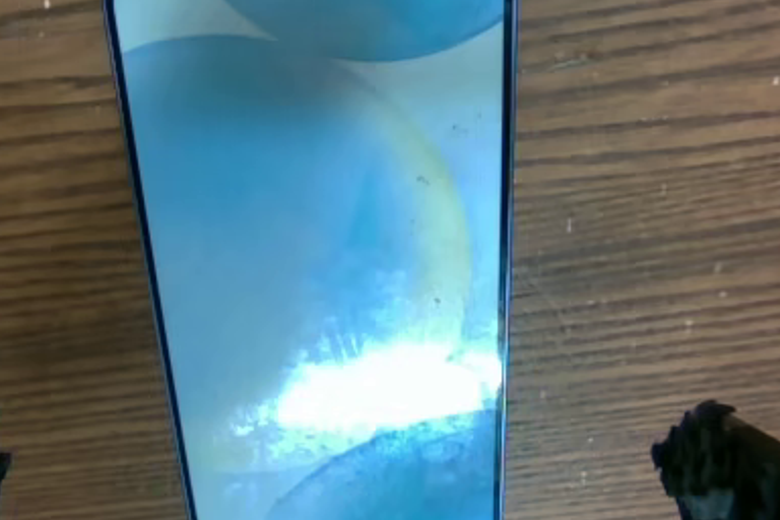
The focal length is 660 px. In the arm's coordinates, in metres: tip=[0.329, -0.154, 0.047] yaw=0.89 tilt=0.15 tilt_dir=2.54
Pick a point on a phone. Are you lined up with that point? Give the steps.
Phone: pixel (313, 49)
Going straight down, the gripper lands at: (310, 304)
Offset right in the picture ~ 0.001 m
Offset up in the picture ~ 0.053 m
Picture right, in the arm's axes = (cos(yaw), sin(yaw)) = (cos(0.89), sin(0.89)) = (0.629, 0.777)
Picture up, in the arm's axes = (-sin(yaw), cos(yaw)) = (-0.777, 0.629)
Move = offset right * picture right + offset up * picture up = 0.001 * (0.629, 0.777) + 0.053 * (-0.777, 0.629) = (-0.041, 0.034) m
Target = tip + move = (0.329, -0.154) + (-0.041, 0.034) = (0.288, -0.120) m
Length of the move = sqrt((-0.041)**2 + 0.034**2) = 0.053 m
Lined up (within 0.02 m)? 0.053 >= 0.02, so no
